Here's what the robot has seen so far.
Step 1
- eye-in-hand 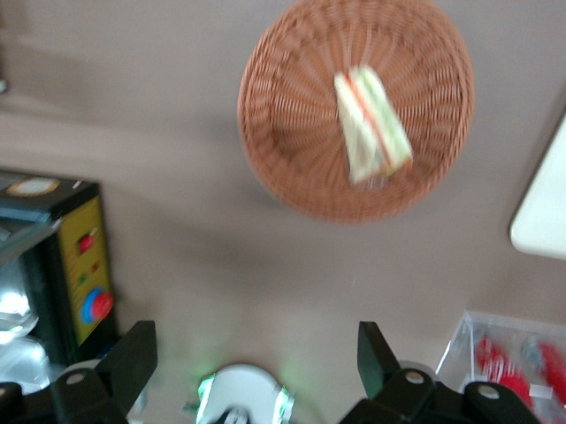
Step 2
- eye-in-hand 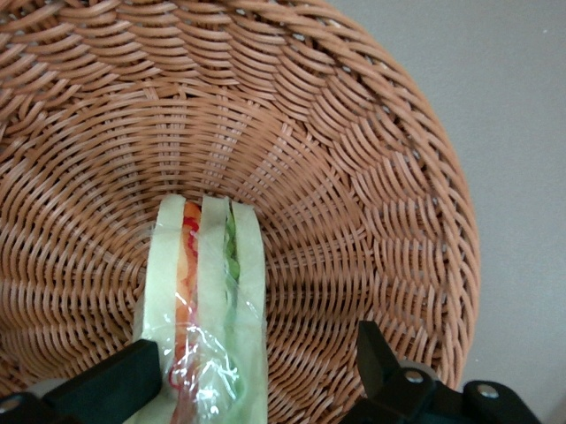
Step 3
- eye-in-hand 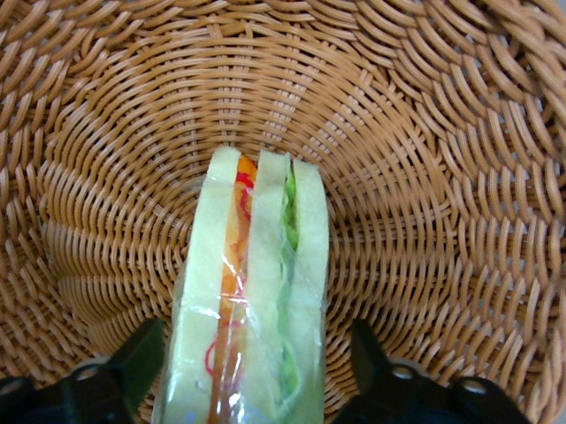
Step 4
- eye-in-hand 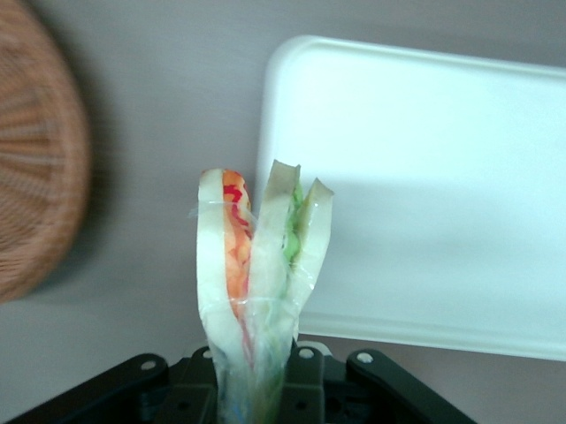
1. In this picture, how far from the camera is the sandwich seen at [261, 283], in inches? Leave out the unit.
4.7
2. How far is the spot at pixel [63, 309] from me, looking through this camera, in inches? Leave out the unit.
13.2
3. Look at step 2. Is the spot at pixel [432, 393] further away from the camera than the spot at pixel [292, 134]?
no
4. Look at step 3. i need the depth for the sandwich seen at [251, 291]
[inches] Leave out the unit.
4.4
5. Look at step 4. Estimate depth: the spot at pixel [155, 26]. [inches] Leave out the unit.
10.8
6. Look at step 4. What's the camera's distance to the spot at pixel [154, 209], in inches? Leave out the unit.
12.3
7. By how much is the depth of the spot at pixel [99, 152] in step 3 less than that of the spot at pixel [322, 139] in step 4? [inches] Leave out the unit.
4.8
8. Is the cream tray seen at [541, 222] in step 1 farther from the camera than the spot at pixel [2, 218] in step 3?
yes
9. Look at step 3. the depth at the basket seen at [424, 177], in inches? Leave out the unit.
6.2
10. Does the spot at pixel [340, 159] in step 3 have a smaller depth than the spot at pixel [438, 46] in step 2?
yes
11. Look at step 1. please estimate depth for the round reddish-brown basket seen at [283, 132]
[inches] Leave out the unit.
19.4
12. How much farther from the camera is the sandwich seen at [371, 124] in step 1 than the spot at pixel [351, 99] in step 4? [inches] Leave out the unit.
4.2
